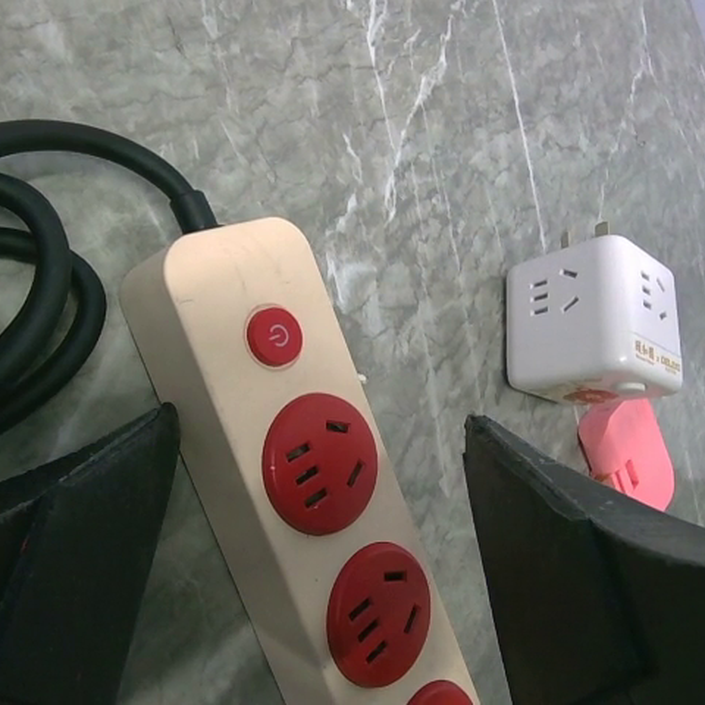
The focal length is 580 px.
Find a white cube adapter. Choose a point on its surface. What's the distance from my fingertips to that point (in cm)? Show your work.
Where the fingertips would meet: pixel (320, 424), depth ≈ 14.9 cm
White cube adapter: pixel (591, 326), depth ≈ 22.4 cm
Ahead = object depth - fingertip depth = 22.4 - 14.9 = 7.5 cm
Right of the fingertips ≈ 10.3 cm
Down from the fingertips ≈ -2.9 cm
Distance = √(ahead² + right² + down²) = √(7.5² + 10.3² + (-2.9)²) = 13.1 cm
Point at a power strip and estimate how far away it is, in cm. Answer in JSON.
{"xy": [229, 312], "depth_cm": 13.8}
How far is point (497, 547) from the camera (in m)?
0.118
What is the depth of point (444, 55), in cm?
27.1
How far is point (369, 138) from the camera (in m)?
0.228
